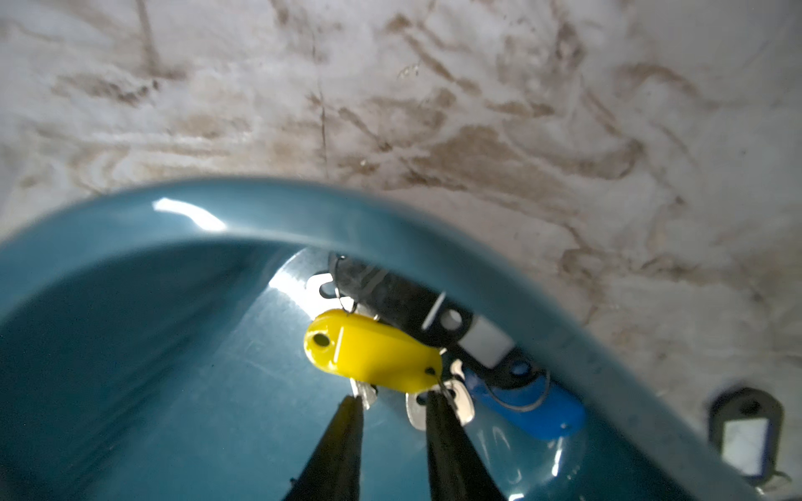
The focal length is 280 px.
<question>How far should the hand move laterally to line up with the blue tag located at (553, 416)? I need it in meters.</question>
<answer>The side offset from the fingertips to the blue tag located at (553, 416) works out to 0.06m to the right.</answer>
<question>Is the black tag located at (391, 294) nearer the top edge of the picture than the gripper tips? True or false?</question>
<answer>True.</answer>
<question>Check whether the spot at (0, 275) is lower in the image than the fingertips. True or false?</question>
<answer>False.</answer>
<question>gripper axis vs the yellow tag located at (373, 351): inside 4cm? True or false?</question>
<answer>True.</answer>
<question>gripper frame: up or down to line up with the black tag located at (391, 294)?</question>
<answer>In the gripper frame, pointing straight at the black tag located at (391, 294) requires the gripper to move up.</answer>
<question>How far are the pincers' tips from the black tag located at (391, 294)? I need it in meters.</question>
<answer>The black tag located at (391, 294) is located 0.04m from the end effector's fingertips.</answer>
